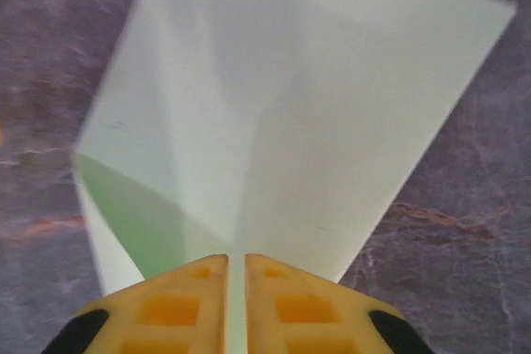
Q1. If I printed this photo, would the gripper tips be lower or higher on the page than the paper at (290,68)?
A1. Lower.

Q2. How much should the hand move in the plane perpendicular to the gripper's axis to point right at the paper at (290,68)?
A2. 0.6 inches to the right, then 1.7 inches up.

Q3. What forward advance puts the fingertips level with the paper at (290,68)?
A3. 1.3 inches.

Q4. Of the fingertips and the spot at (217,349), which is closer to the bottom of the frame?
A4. The spot at (217,349).

